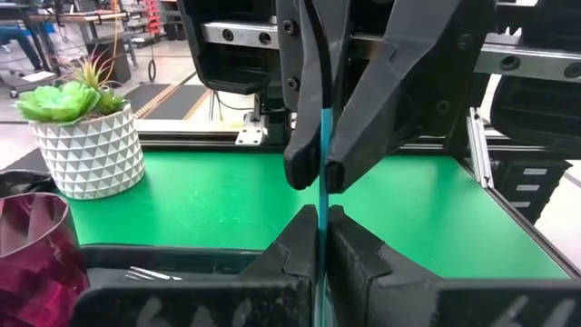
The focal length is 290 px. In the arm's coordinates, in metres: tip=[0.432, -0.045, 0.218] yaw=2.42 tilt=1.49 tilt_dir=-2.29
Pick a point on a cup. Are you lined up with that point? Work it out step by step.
Cup: pixel (33, 259)
Where the gripper would land if it went straight down: (320, 217)
Offset right in the image ≈ -0.231 m
Offset up in the image ≈ 0.100 m, after correcting for the viewing angle (in raw pixels, the point is below the landing spot)
Image right, in the arm's axes = (cos(yaw), sin(yaw)) = (cos(2.42), sin(2.42)) = (-0.751, 0.661)
Image up, in the arm's axes = (-sin(yaw), cos(yaw)) = (-0.661, -0.751)
Move = offset right * image right + offset up * image up = -0.231 * (-0.751, 0.661) + 0.100 * (-0.661, -0.751) = (0.107, -0.228) m
Goal = tip + move = (0.432, -0.045) + (0.107, -0.228) = (0.539, -0.273) m
Distance to move = sqrt(0.107^2 + (-0.228)^2) = 0.252 m
Lined up (within 0.02 m)? 0.252 >= 0.02, so no
